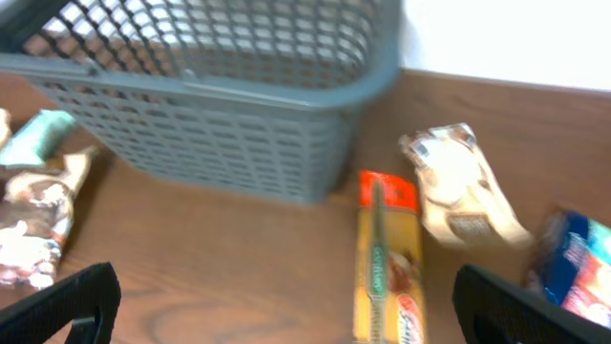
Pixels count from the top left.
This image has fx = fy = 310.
Question: Any container in view?
Answer: yes

Question: Please tell me the depth of point (596, 38) as seen from the camera. Roughly is fine.
Answer: approximately 53cm

